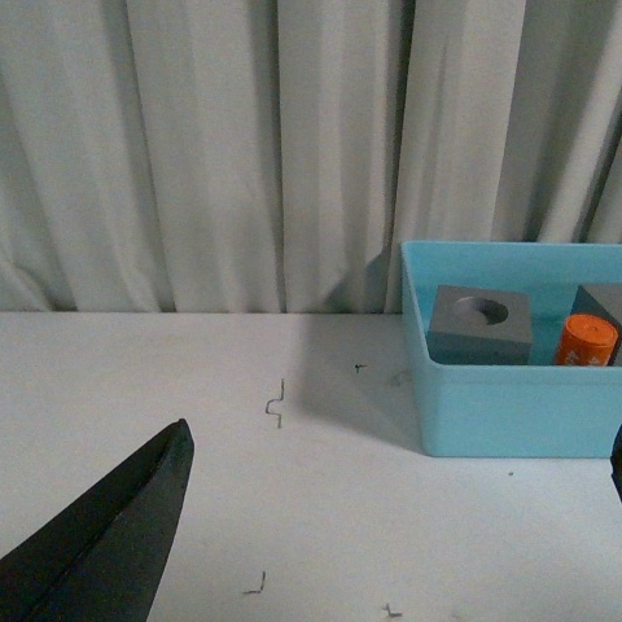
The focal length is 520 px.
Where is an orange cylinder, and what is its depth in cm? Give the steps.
Location: (587, 337)
Opposite edges: (561, 336), (612, 350)
Size in pixels = √((612 − 561)² + (350 − 336)²) = 53 px
Real size ≈ 4.4 cm
Distance from the camera = focal length × real size ÷ size in pixels = 520 × 4.4 ÷ 53 = 43.2 cm
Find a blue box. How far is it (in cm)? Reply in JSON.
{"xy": [550, 424], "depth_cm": 41.6}
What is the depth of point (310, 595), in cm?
34.1
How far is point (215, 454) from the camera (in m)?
0.45
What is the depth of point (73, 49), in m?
0.47
